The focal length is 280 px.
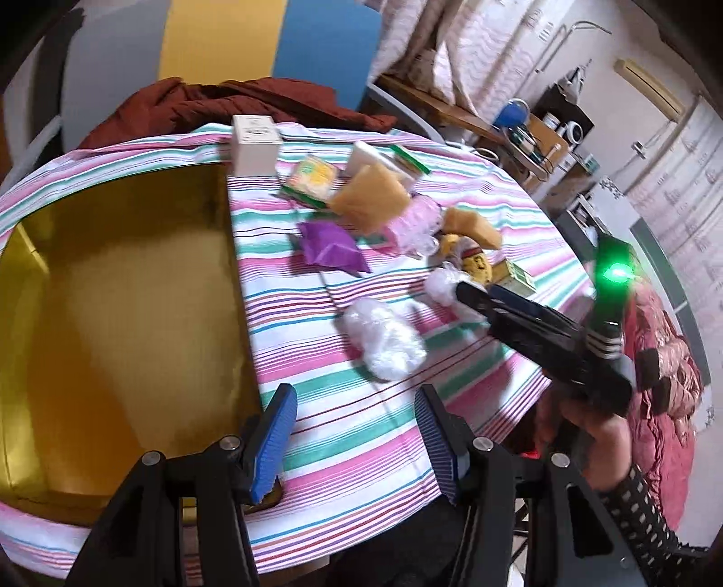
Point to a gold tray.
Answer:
(113, 316)

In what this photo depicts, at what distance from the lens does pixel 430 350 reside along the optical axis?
24.9 centimetres

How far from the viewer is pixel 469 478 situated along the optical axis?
0.066m

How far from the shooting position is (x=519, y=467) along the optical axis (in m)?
0.067

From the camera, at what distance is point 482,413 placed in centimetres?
23.4

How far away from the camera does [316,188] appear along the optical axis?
0.949 ft

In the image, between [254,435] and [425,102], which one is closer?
[254,435]

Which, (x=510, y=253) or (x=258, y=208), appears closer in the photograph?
(x=258, y=208)

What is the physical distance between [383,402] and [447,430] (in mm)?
125

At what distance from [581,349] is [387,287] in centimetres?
18.2

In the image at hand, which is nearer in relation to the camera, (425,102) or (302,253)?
(302,253)

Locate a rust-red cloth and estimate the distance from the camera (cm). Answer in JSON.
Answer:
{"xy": [235, 99], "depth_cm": 38.1}

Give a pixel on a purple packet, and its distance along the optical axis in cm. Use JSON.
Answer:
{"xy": [329, 249], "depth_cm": 22.9}

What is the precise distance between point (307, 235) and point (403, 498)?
23.2 cm

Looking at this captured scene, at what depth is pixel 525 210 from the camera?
58.0 centimetres

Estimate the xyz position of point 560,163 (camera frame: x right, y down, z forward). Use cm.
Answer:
(158.8, -118.2, 147.9)

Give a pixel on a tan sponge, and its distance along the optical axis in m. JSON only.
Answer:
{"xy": [371, 198], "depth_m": 0.246}

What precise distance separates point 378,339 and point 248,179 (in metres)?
0.246

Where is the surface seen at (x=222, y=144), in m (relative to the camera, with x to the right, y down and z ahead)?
(-0.192, -0.248, 0.312)

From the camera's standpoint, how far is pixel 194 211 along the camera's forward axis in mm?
237

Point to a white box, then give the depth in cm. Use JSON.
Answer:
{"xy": [255, 144], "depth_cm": 25.3}

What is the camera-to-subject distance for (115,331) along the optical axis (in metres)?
0.161
